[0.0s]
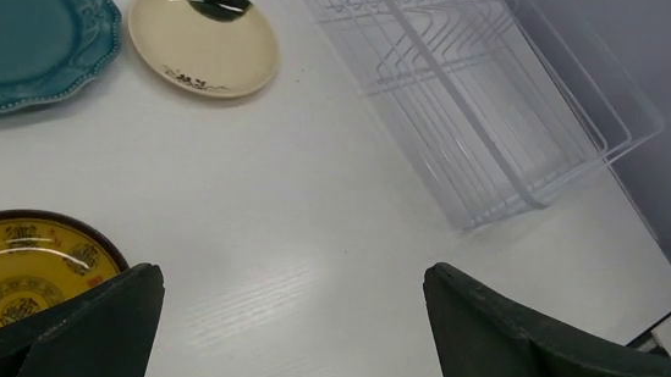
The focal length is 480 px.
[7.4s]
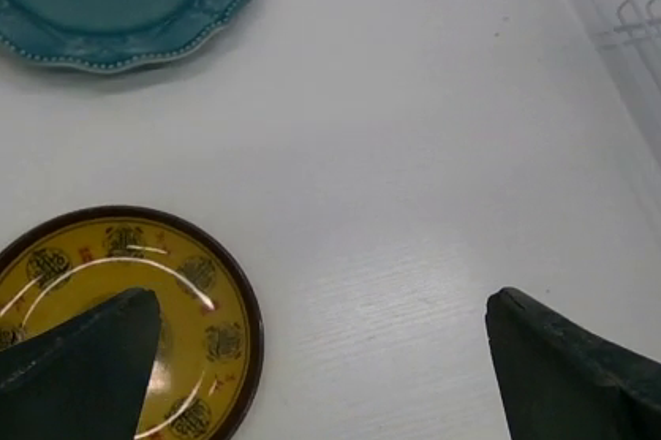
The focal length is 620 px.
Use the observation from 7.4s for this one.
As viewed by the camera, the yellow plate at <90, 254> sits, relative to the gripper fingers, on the left.
